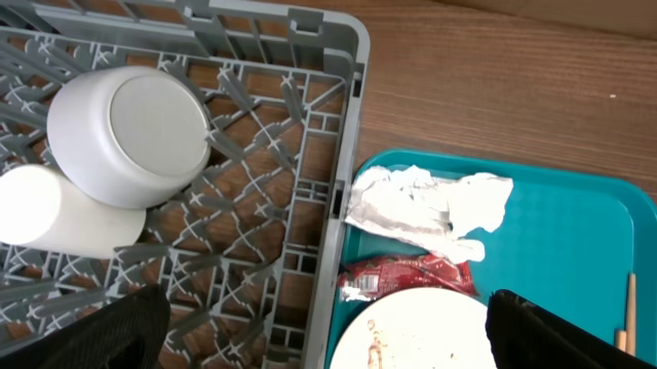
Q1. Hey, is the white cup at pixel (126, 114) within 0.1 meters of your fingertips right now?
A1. nope

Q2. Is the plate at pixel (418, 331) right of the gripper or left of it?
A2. right

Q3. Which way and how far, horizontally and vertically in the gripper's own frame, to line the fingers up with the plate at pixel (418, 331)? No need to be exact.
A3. 8 centimeters to the right, then 19 centimeters down

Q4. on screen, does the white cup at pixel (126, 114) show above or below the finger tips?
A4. above

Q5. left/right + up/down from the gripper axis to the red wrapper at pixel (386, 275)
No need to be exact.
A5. 5 centimeters to the right, then 14 centimeters down

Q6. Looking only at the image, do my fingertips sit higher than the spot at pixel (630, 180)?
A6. nope

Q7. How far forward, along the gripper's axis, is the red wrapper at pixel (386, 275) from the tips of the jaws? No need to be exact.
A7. approximately 18 centimeters

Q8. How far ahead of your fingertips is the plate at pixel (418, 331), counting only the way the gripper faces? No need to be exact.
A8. approximately 15 centimeters

